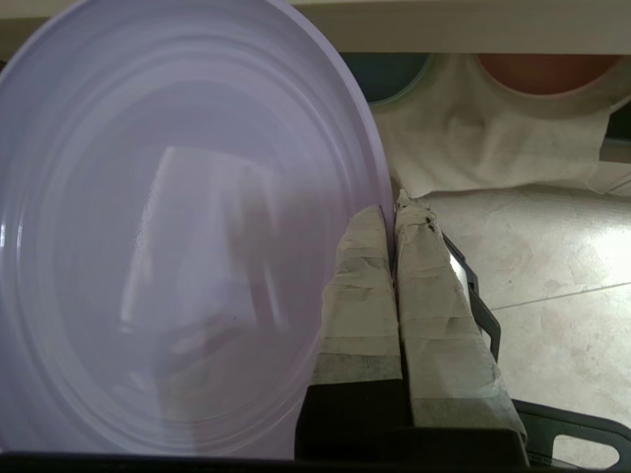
Operator: I need the actual distance from the spot at [219, 51] to the spot at [605, 332], not the on-screen one.
Robot: 1016 mm
Operator: I need the actual distance from the spot at [498, 290] to the spot at [559, 69], not the on-screen one.
Robot: 611 mm
Operator: I need the actual distance from the spot at [429, 140] to the spot at [195, 310], not the on-screen one.
Robot: 535 mm
Operator: How far does the spot at [219, 51] lie from the point of view of this shot?
Robot: 168 mm
Operator: Distance from camera to the spot at [429, 140]: does it exceed 300 mm? (Y/N)
Robot: Y
Operator: If I'm looking through this camera, how far away is the spot at [195, 310]?
Robot: 188 mm
